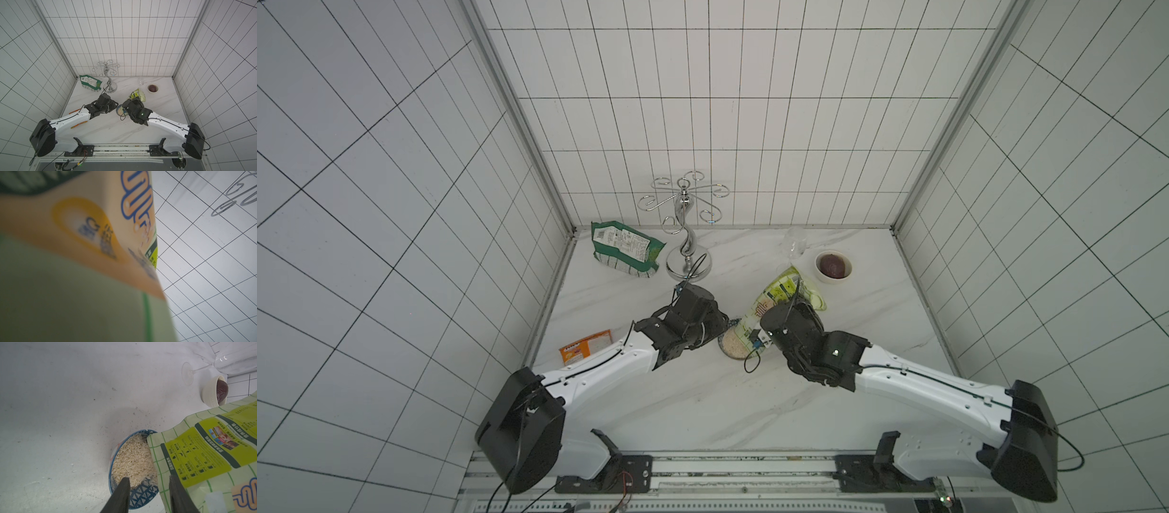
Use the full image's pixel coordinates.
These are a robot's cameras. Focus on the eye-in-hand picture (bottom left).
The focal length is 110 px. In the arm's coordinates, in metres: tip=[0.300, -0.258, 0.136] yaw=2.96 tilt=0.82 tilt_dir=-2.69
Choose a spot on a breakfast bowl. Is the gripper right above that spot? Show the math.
Breakfast bowl: at (141, 496)
Where the gripper would land: (113, 459)
Offset right in the image ≈ 0.054 m
Offset up in the image ≈ -0.074 m
Image right, in the arm's axes = (cos(yaw), sin(yaw)) = (cos(2.96), sin(2.96)) = (-0.984, 0.181)
Image up, in the arm's axes = (-sin(yaw), cos(yaw)) = (-0.181, -0.984)
Move = offset right × image right + offset up × image up = 0.054 × (-0.984, 0.181) + (-0.074) × (-0.181, -0.984) = (-0.040, 0.083) m
Goal = tip + move = (0.300, -0.258) + (-0.040, 0.083) = (0.260, -0.175) m
Length of the move = √((-0.040)² + 0.083²) = 0.092 m
Lined up (within 0.02 m)? 0.092 ≥ 0.02, so no
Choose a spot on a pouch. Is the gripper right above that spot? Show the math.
Pouch: at (219, 448)
Where the gripper would land: (113, 459)
Offset right in the image ≈ 0.101 m
Offset up in the image ≈ 0.015 m
Image right, in the arm's axes = (cos(yaw), sin(yaw)) = (cos(2.96), sin(2.96)) = (-0.984, 0.181)
Image up, in the arm's axes = (-sin(yaw), cos(yaw)) = (-0.181, -0.984)
Move = offset right × image right + offset up × image up = 0.101 × (-0.984, 0.181) + 0.015 × (-0.181, -0.984) = (-0.102, 0.004) m
Goal = tip + move = (0.300, -0.258) + (-0.102, 0.004) = (0.198, -0.254) m
Length of the move = √((-0.102)² + 0.004²) = 0.102 m
Lined up (within 0.02 m)? 0.102 ≥ 0.02, so no
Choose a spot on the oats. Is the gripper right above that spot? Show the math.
Oats: at (132, 460)
Where the gripper would land: (113, 459)
Offset right in the image ≈ 0.052 m
Offset up in the image ≈ -0.021 m
Image right, in the arm's axes = (cos(yaw), sin(yaw)) = (cos(2.96), sin(2.96)) = (-0.984, 0.181)
Image up, in the arm's axes = (-sin(yaw), cos(yaw)) = (-0.181, -0.984)
Move = offset right × image right + offset up × image up = 0.052 × (-0.984, 0.181) + (-0.021) × (-0.181, -0.984) = (-0.047, 0.030) m
Goal = tip + move = (0.300, -0.258) + (-0.047, 0.030) = (0.253, -0.228) m
Length of the move = √((-0.047)² + 0.030²) = 0.056 m
Lined up (within 0.02 m)? 0.056 ≥ 0.02, so no
